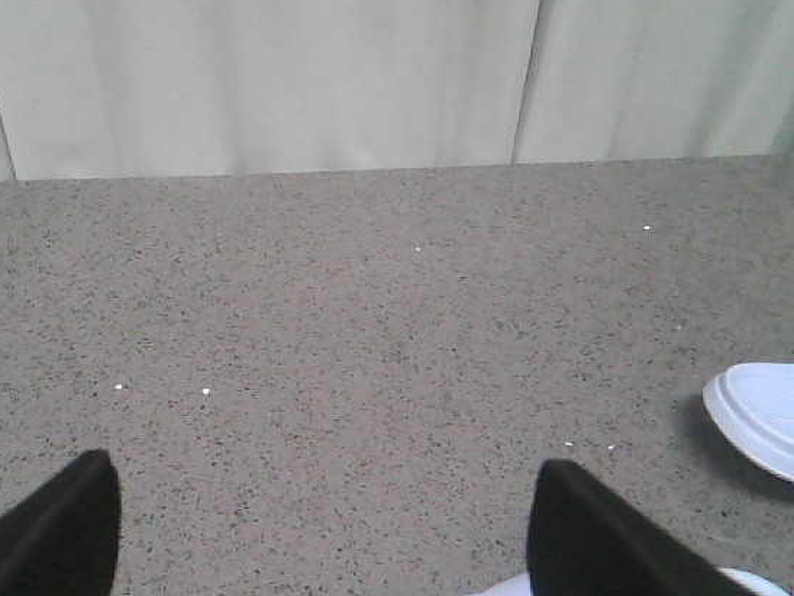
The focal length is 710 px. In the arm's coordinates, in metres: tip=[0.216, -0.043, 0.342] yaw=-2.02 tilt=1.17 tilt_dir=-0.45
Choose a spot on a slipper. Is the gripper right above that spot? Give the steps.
Slipper: pixel (746, 399)
Going straight down, the gripper lands: below the image
Offset right in the image ≈ 0.243 m
Offset up in the image ≈ 0.195 m
Image right, in the arm's axes = (cos(yaw), sin(yaw)) = (cos(-2.02), sin(-2.02)) = (-0.434, -0.901)
Image up, in the arm's axes = (-sin(yaw), cos(yaw)) = (0.901, -0.434)
Move = offset right · image right + offset up · image up = 0.243 · (-0.434, -0.901) + 0.195 · (0.901, -0.434) = (0.070, -0.304) m
New position = tip + move = (0.216, -0.043) + (0.070, -0.304) = (0.286, -0.347) m
Length of the move = √(0.070² + (-0.304)²) = 0.312 m
Lined up (within 0.02 m)? 0.312 ≥ 0.02, so no
